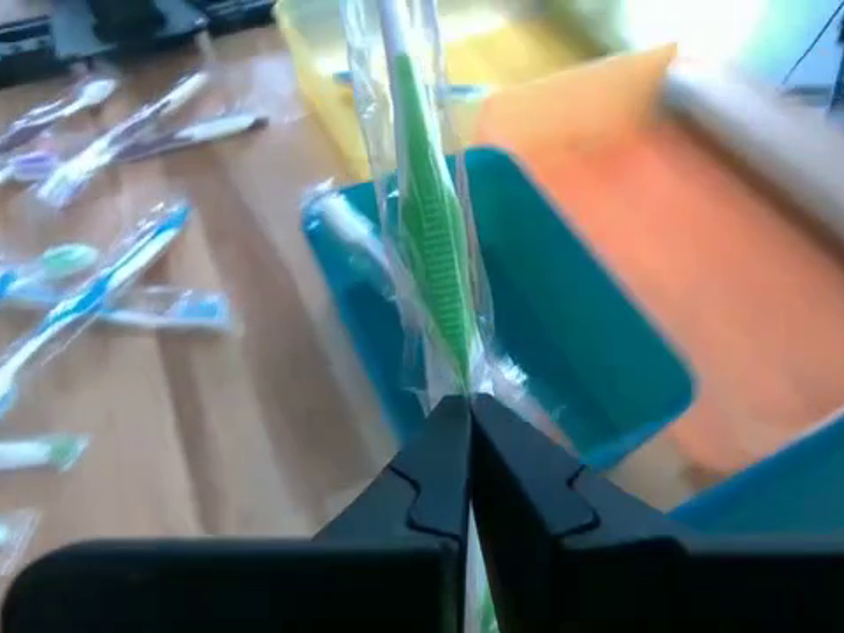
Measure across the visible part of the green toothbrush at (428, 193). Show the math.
Real size ≈ 1.1 cm
Endpoints: (399, 197), (457, 191)
Size in the image = √((457 − 399)² + (197 − 191)²) = 58 px
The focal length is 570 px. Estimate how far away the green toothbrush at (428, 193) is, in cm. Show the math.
Distance = focal length × real size ÷ size in the image = 570 × 1.1 ÷ 58 = 10.8 cm
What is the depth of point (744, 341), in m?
0.326
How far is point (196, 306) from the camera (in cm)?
33.7
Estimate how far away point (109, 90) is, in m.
0.468
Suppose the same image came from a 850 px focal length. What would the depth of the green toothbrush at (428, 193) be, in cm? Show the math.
Distance = focal length × real size ÷ size in the image = 850 × 1.1 ÷ 58 = 16.1 cm
